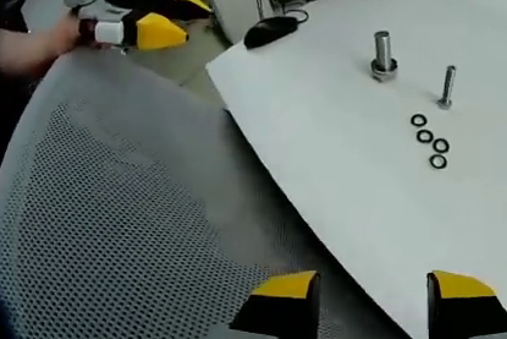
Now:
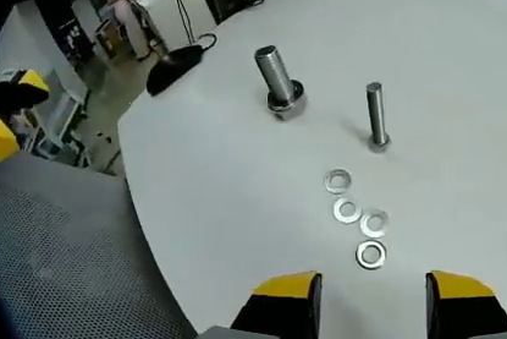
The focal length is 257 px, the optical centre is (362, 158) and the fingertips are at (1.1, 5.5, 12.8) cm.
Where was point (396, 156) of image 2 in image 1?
[455, 113]
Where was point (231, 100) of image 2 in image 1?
[333, 63]
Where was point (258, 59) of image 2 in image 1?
[376, 38]
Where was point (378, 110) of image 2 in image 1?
[449, 83]
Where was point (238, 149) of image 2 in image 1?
[345, 95]
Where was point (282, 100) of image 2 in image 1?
[383, 68]
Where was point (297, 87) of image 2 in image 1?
[392, 62]
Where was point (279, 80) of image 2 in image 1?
[385, 55]
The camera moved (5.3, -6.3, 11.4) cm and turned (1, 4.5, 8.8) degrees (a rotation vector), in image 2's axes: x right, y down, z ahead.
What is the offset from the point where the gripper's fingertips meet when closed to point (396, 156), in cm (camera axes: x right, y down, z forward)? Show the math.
Match in image 1: (455, 113)
Lens distortion: too large to triangulate
Estimated depth ≈ 19.2 cm
Right of the camera = (x - centre x) · depth / focal length = (396 - 362) · 19.2 / 257 = 2.5 cm
Down from the camera = (y - centre y) · depth / focal length = (156 - 158) · 19.2 / 257 = -0.1 cm
Offset = (right, down, depth) - fingertips = (2.5, -0.1, 19.2) - (1.1, 5.5, 12.8) = (1.4, -5.6, 6.4) cm
Between the fingers? no
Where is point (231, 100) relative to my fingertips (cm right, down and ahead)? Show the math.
Match in image 1: (333, 63)
Lens distortion: too large to triangulate
Estimated depth ≈ 25.5 cm
Right of the camera ≈ -14.6 cm
Down from the camera ≈ -6.4 cm
Offset = (right, down, depth) - fingertips = (-14.6, -6.4, 25.5) - (1.1, 5.5, 12.8) = (-15.7, -11.9, 12.7) cm
Between the fingers? no
